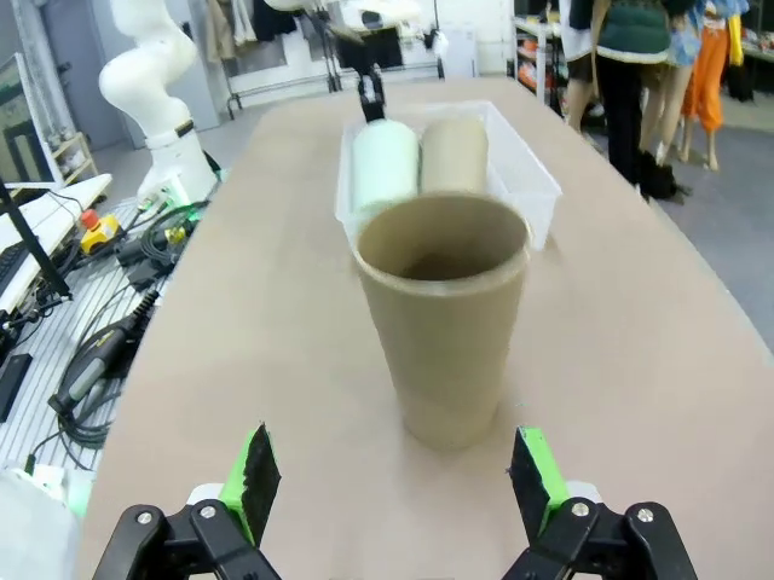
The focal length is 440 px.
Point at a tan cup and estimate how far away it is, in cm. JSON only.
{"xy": [442, 259], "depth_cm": 25.1}
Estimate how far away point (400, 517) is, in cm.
25.7
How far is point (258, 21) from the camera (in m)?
2.947
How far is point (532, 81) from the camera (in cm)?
275.0
